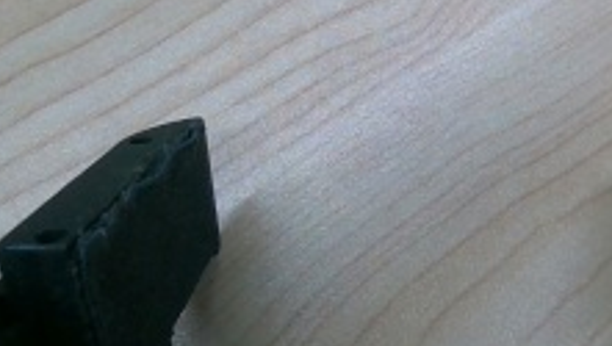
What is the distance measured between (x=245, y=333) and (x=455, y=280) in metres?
0.036

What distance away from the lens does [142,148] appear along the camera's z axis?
8.9 cm

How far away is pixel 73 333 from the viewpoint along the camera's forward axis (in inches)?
2.77

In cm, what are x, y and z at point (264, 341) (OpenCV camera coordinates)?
(-0.6, 2.8, 10.1)

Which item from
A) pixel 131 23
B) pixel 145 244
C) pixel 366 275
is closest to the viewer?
pixel 145 244

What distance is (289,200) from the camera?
110 mm

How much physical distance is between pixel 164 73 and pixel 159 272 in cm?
5.2

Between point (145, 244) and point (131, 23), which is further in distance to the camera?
point (131, 23)

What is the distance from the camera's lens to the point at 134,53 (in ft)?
0.414

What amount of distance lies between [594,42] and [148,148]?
86mm

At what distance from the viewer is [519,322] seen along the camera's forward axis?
0.313 feet

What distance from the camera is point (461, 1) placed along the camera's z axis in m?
0.121

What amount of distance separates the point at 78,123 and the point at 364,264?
0.060 metres

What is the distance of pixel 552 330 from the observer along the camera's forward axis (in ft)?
0.309

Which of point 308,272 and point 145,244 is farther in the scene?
point 308,272

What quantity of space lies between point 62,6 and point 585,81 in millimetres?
107

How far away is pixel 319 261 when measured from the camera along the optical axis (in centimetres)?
10.5

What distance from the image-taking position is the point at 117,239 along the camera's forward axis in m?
0.074

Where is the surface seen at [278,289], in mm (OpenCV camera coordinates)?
(-4, 20, 104)

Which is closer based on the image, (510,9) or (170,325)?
(170,325)

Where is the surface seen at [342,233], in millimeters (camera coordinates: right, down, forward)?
(7, 11, 106)

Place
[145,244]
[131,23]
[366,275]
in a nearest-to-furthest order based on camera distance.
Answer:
[145,244], [366,275], [131,23]

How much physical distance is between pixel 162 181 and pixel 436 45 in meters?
0.063
